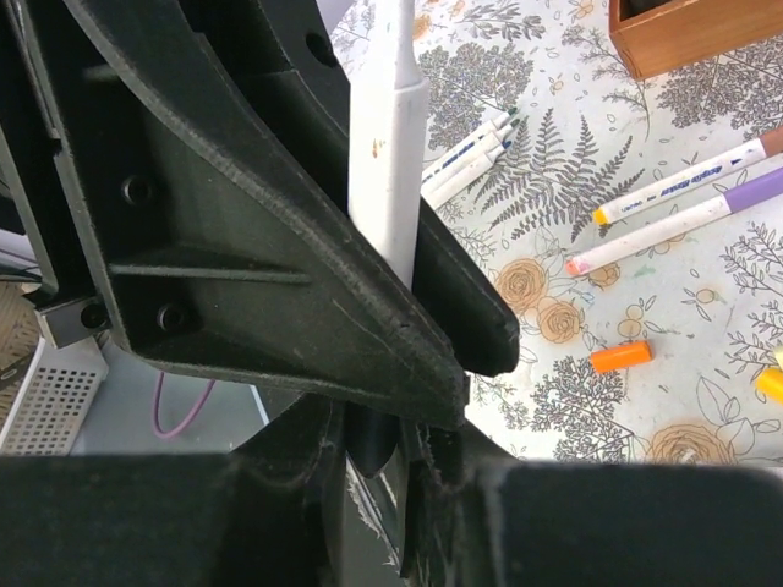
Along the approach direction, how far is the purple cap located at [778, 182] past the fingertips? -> 137 millimeters.
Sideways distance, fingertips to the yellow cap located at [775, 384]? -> 183 millimeters to the right.
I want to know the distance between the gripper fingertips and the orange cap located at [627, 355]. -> 199 millimeters.
